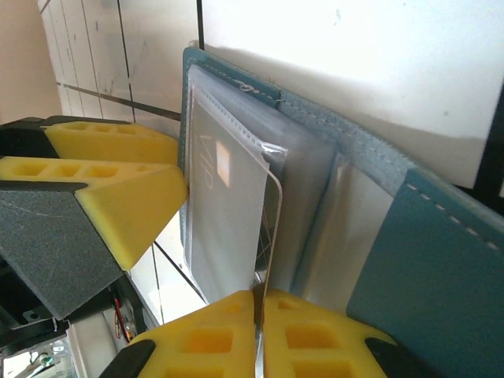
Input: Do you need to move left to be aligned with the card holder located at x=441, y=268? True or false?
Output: false
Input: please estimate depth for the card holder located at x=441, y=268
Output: roughly 5.4 cm
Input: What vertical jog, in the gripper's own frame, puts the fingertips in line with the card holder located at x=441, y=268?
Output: 3.6 cm up
